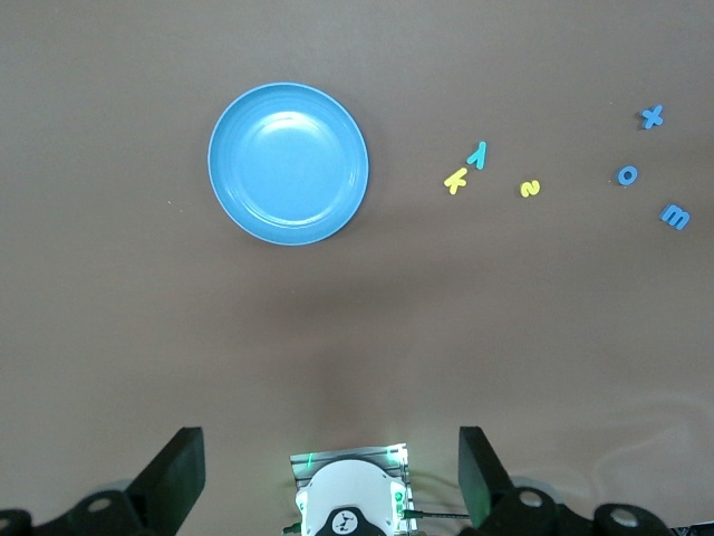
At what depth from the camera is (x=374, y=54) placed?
51.6cm

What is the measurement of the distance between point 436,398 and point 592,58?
0.511m

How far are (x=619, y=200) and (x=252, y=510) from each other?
762mm

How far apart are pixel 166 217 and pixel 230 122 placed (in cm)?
15.5

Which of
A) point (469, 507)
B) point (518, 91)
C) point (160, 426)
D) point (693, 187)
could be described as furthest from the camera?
point (160, 426)

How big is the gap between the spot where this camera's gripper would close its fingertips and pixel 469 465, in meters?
0.053

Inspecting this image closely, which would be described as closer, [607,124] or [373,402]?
[607,124]

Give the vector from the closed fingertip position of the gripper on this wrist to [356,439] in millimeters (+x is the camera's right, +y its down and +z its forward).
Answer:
(4, 208, 537)

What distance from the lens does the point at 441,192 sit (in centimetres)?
57.4

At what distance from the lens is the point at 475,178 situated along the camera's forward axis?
1.865ft

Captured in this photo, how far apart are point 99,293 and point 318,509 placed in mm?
458

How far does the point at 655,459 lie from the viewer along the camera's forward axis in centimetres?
73.3

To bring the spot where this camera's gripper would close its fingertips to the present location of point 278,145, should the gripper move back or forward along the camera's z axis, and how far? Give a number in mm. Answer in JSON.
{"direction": "forward", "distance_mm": 379}

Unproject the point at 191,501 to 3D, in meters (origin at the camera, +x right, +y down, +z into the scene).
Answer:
(-0.054, 0.073, 0.138)

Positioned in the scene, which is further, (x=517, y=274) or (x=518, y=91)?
(x=517, y=274)

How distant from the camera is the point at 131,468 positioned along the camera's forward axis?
70.7cm

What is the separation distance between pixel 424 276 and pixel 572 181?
234 millimetres

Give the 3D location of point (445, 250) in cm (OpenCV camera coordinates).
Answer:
(11.8, -3.1, 60.0)

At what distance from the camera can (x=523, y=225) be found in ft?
1.940

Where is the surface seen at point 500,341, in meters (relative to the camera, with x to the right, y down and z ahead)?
(0.210, 0.102, 0.648)

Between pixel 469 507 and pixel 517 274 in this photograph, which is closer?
pixel 469 507

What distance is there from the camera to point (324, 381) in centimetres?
66.2

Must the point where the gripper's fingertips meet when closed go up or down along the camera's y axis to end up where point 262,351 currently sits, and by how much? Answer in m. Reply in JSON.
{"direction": "down", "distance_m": 0.054}

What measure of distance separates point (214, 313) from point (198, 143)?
0.234m

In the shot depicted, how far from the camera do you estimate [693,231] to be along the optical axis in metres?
0.600

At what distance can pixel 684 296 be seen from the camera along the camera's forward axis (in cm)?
63.3

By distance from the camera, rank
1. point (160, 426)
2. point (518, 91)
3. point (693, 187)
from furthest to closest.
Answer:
1. point (160, 426)
2. point (693, 187)
3. point (518, 91)
